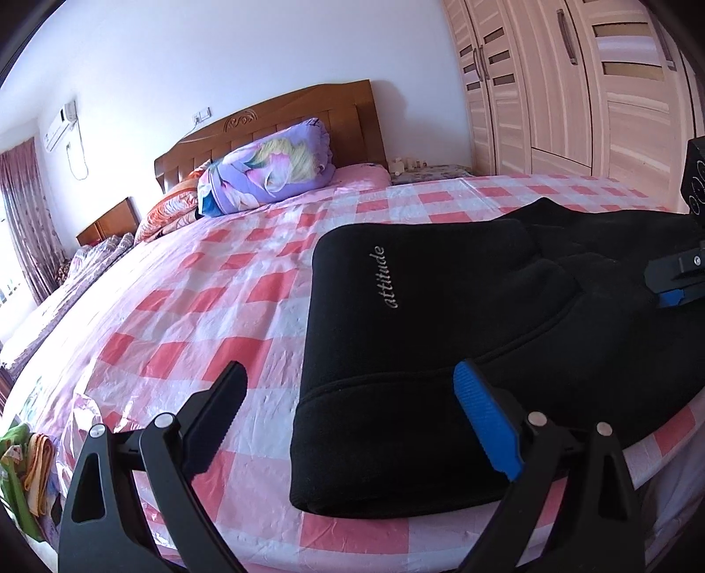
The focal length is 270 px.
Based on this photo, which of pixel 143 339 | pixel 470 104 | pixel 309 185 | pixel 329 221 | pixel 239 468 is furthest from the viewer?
pixel 470 104

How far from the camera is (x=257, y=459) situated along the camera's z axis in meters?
0.14

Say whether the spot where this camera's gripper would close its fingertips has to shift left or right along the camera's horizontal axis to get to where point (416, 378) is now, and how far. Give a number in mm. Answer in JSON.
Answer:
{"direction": "right", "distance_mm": 30}

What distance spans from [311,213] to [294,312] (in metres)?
0.30

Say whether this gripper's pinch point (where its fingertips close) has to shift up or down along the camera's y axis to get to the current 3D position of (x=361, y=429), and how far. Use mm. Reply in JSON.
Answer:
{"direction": "down", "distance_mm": 22}

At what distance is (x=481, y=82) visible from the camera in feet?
3.33

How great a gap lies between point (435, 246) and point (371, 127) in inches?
63.00

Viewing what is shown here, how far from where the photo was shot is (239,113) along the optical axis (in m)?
1.44

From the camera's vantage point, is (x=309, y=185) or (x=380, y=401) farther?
(x=309, y=185)

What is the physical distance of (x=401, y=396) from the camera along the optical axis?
0.365 feet

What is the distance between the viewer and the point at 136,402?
0.608ft

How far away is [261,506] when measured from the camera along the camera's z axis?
0.11 metres

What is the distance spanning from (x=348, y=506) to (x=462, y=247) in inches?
7.23

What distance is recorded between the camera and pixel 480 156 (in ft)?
4.70

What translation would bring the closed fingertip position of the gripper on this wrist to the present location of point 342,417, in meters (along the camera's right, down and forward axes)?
(-0.004, 0.019, -0.024)

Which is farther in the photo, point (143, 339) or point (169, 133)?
point (169, 133)

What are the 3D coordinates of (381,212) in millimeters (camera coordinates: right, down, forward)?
(48, -128, 426)

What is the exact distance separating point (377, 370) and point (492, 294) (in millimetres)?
92

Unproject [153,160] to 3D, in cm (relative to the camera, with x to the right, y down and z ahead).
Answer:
(-168.0, -111.1, 164.1)

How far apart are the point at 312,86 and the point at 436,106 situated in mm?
807

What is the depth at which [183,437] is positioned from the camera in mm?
60

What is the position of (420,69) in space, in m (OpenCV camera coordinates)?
(0.439, -1.422, 1.266)

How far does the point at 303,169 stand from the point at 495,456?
1.18 meters

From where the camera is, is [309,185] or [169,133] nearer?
[309,185]

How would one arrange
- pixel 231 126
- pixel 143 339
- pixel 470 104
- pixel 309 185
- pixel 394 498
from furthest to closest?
pixel 231 126
pixel 470 104
pixel 309 185
pixel 143 339
pixel 394 498

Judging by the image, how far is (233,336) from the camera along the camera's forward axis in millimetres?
243

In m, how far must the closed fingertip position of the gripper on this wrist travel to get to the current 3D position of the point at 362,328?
0.02
